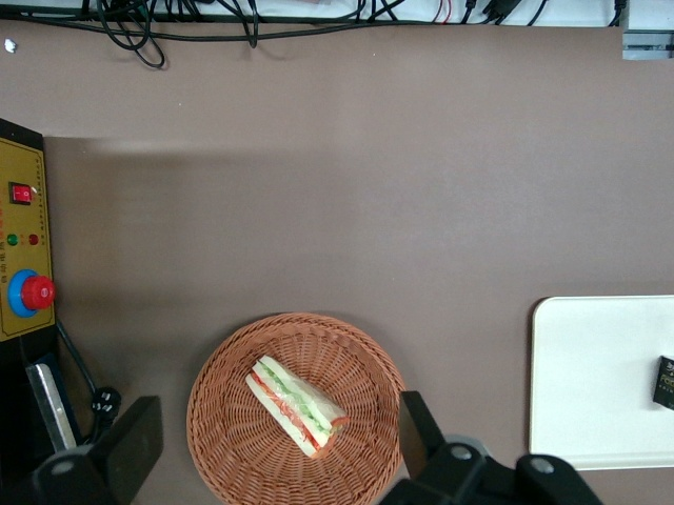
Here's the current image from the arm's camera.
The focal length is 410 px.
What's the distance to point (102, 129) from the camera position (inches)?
21.8 inches
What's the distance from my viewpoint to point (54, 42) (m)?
0.544 meters
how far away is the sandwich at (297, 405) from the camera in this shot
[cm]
49.1 centimeters
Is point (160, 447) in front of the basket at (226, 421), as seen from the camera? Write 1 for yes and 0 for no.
1
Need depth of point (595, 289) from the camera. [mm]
608 millimeters
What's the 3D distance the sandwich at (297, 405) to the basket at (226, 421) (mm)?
141 millimeters
